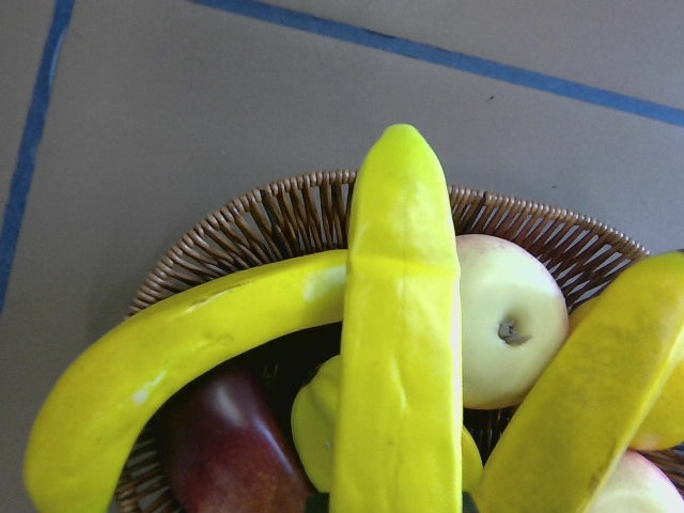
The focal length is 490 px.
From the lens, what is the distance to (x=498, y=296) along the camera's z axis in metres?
0.209

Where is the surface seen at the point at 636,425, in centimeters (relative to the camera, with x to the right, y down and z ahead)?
(10.9, 6.4, 18.3)

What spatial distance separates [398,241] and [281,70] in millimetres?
186

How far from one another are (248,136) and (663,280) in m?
0.212

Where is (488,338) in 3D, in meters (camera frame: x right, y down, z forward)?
(0.061, 0.035, 0.207)

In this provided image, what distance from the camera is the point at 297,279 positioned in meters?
0.218

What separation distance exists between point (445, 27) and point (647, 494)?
263 mm

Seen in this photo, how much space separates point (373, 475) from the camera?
0.374 feet

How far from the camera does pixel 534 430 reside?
0.194 metres

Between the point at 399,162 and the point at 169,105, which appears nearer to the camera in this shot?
the point at 399,162

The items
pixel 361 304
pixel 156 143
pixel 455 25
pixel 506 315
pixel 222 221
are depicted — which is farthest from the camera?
pixel 455 25

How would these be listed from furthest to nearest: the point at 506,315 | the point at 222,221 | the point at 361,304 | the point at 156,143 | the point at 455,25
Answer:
the point at 455,25, the point at 156,143, the point at 222,221, the point at 506,315, the point at 361,304

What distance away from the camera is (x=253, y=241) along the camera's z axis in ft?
0.800

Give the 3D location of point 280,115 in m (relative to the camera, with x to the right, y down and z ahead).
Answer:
(-0.036, -0.079, 0.280)

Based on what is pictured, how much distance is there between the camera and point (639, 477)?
0.729 feet

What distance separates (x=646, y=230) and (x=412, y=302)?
24.7cm

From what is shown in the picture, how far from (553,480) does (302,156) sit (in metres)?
0.198

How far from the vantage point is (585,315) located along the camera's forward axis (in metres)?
0.211

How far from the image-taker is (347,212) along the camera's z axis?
0.253 meters

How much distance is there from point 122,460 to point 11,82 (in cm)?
20.7

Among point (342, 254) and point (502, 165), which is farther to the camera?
point (502, 165)

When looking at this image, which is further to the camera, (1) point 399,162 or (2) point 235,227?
(2) point 235,227

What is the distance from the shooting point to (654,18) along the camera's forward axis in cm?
30.7
